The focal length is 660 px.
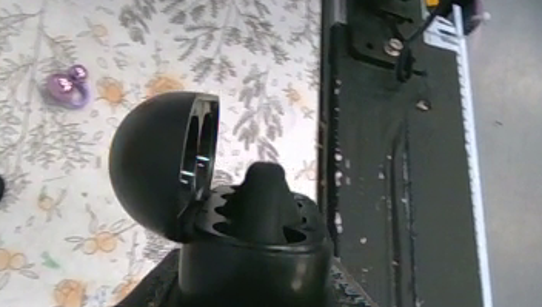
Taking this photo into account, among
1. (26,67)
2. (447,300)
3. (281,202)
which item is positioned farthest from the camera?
(447,300)

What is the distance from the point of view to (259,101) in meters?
0.487

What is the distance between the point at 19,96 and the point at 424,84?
1.047 feet

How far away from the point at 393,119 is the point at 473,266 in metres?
0.128

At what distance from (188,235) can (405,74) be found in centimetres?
46.7

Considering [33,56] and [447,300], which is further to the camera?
[447,300]

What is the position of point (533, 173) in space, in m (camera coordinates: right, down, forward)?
(0.222, 0.017, 0.562)

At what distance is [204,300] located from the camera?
0.098 metres

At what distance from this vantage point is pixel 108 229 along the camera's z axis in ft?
1.316

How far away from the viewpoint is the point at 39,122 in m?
0.413

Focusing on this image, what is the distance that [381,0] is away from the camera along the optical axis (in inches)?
22.27

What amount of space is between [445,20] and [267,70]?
7.74 inches

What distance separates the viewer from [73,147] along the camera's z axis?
41.4 centimetres

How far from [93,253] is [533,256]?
34.1 centimetres

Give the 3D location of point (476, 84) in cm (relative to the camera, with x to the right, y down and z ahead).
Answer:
(17.8, -6.0, 58.1)

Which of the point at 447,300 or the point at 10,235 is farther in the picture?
the point at 447,300

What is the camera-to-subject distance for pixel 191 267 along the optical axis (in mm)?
99

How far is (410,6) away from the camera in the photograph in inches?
22.72

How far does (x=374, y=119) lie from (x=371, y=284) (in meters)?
0.133

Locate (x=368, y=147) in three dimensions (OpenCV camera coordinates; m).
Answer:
(0.074, -0.004, 0.505)

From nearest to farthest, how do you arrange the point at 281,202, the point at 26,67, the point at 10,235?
the point at 281,202, the point at 10,235, the point at 26,67

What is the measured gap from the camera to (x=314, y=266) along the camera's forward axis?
3.94 inches
